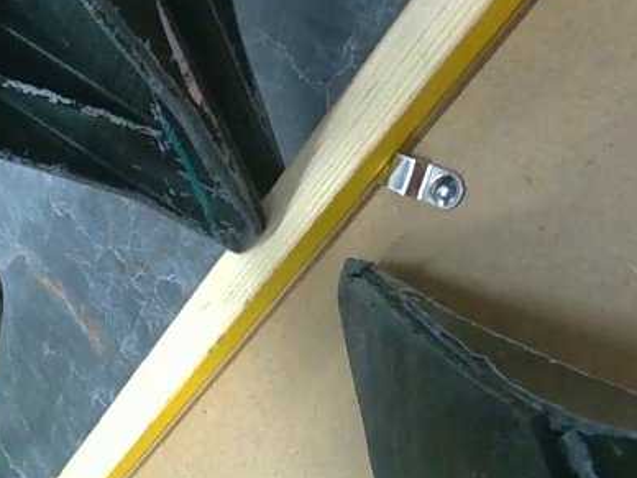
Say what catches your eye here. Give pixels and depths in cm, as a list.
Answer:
- backing panel (634,96): 12.6 cm

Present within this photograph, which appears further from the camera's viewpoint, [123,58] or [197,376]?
[197,376]

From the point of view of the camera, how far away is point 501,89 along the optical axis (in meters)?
0.140

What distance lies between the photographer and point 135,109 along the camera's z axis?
144 millimetres

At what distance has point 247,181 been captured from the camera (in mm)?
156

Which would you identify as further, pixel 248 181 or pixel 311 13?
pixel 311 13

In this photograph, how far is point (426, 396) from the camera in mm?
106

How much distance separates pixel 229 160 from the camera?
149mm

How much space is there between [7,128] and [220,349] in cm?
7.5

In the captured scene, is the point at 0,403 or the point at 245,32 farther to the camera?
the point at 0,403

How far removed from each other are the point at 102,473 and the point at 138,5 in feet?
0.485

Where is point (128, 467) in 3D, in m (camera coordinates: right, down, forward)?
(-0.057, 0.068, 0.209)

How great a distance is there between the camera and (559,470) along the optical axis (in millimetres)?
73

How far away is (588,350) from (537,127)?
0.039m

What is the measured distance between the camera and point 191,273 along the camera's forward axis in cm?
21.4

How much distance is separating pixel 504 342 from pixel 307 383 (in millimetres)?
72

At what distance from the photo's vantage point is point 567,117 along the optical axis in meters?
0.132

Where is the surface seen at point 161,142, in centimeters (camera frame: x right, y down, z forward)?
(-3.4, -2.1, 14.9)
